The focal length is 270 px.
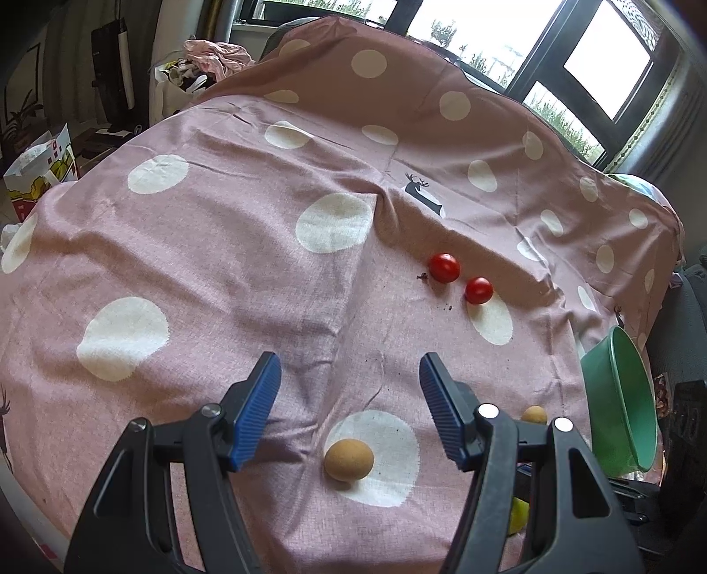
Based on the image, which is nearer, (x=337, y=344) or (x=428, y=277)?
(x=337, y=344)

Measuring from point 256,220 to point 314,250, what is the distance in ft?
0.193

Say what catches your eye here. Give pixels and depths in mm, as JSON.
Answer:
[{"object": "tan fruit", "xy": [348, 459], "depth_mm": 119}]

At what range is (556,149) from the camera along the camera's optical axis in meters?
0.442

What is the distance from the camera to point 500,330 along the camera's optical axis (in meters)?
0.248

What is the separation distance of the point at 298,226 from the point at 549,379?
0.290 meters

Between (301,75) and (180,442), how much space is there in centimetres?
57.3

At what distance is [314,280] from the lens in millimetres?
179

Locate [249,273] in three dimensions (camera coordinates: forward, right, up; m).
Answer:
(0.184, -0.075, 0.011)

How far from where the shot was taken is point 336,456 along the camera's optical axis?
120mm

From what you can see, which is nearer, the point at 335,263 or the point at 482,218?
the point at 335,263

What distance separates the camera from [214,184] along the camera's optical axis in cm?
22.0

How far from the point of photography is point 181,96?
0.350 m

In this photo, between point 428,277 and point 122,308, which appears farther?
point 428,277

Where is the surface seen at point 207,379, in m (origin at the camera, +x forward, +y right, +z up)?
(0.117, -0.075, -0.046)

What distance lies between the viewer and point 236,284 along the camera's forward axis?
0.581 ft

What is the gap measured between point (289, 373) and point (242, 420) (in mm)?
64

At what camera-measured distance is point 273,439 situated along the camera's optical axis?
0.104 metres
